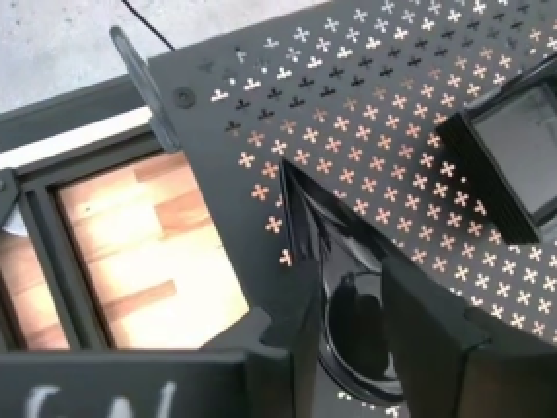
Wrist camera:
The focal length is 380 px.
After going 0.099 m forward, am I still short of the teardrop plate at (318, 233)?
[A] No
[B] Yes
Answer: A
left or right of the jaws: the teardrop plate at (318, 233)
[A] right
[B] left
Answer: B
